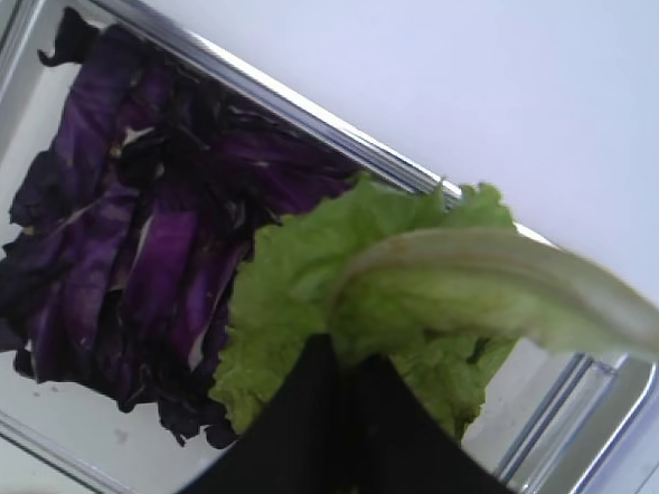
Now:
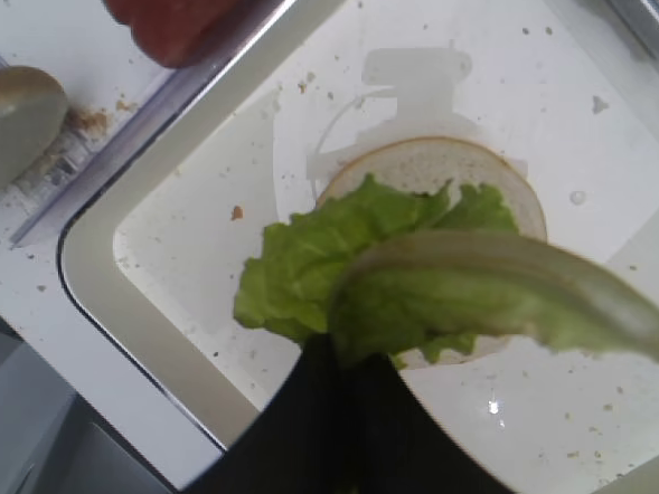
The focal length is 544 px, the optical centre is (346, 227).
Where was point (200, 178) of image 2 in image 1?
out of view
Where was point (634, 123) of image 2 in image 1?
[155, 443]
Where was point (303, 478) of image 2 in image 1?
on the gripper
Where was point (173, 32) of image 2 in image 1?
out of view
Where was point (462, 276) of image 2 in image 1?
moved
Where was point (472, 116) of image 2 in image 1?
[26, 473]
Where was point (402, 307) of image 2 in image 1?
moved
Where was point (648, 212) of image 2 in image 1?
out of view
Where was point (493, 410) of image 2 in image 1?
out of view
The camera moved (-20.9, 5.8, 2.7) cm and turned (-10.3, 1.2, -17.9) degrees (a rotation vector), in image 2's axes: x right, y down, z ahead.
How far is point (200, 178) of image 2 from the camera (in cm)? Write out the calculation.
Same point in image 1: out of view, so can't triangulate
Depth by eye: about 23.5 cm
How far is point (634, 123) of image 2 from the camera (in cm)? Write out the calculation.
Same point in image 1: (155, 443)
Lens distortion: small
Without the rotation = (155, 443) rotated by (10.3, -1.2, 17.9) degrees = (110, 272)
Parallax in x = 110 - 634 = -524 px
Pixels from centre = 110 - 346 = -236 px
Depth = (focal length * move right - pixels from centre * move ahead) / parallax = (544 * (-20.9) - (-236) * 2.7) / (-524) = (-11369.6 - (-637.2)) / (-524) = -10732.4 / (-524) = 20.5 cm
